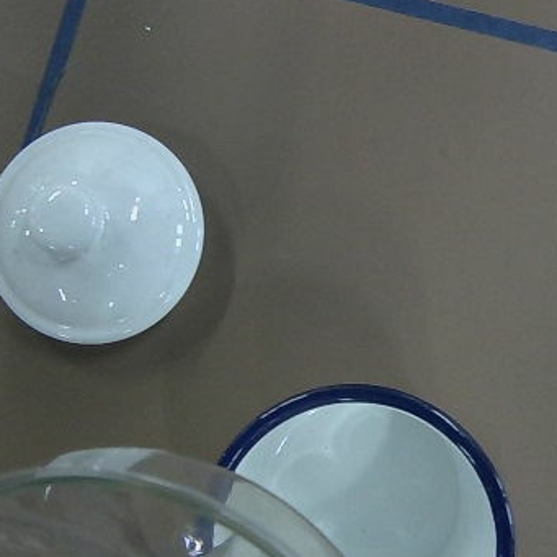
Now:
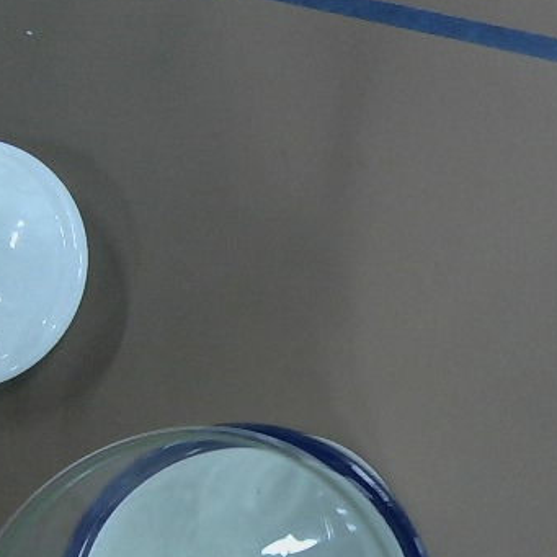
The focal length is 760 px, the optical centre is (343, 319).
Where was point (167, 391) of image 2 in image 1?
[270, 348]
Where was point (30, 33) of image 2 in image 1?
[148, 28]
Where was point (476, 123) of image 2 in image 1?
[546, 120]
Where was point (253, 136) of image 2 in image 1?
[349, 126]
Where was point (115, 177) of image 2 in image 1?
[225, 159]
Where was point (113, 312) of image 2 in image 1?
[223, 279]
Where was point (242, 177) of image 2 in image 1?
[339, 162]
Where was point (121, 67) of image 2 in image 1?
[231, 62]
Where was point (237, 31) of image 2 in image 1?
[336, 33]
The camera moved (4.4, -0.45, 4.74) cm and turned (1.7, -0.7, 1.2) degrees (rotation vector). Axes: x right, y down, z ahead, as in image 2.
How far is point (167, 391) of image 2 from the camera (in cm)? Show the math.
Same point in image 1: (270, 348)
Lens distortion: small
With the camera's turn undone = (270, 348) rotated by (-1.7, 0.7, -1.2) degrees = (280, 372)
Disparity in x = 280 - 167 = 113 px
Pixels from centre = 280 - 343 = -63 px
Depth = (focal length · move right - pixels from centre · move ahead) / disparity = (760 · 4.4 - (-63) · 4.74) / 113 = (3344 - (-298.62)) / 113 = 3642.62 / 113 = 32.2 cm
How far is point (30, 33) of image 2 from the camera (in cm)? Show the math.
Same point in image 1: (148, 28)
Lens distortion: small
With the camera's turn undone = (148, 28) rotated by (-1.7, 0.7, -1.2) degrees = (154, 58)
Disparity in x = 154 - 30 = 124 px
Pixels from centre = 154 - 343 = -189 px
Depth = (focal length · move right - pixels from centre · move ahead) / disparity = (760 · 4.4 - (-189) · 4.74) / 124 = (3344 - (-895.86)) / 124 = 4239.86 / 124 = 34.2 cm
